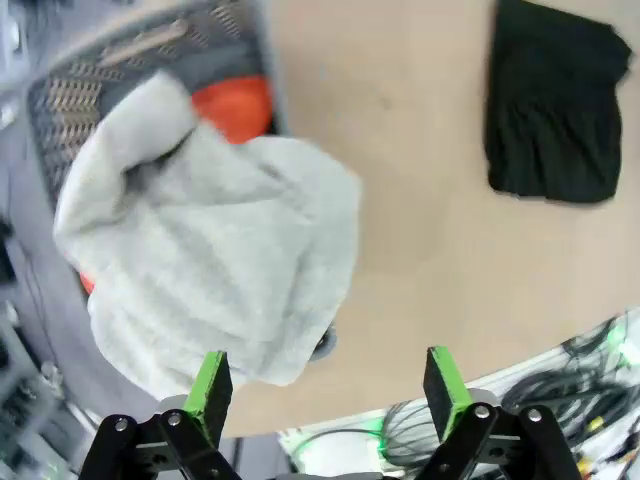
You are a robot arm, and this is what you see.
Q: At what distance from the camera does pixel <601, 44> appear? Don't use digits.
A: Twenty-nine centimetres
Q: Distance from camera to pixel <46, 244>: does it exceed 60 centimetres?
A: Yes
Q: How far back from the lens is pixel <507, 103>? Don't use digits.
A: Thirty-two centimetres
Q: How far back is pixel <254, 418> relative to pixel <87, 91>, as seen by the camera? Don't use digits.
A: Twenty centimetres
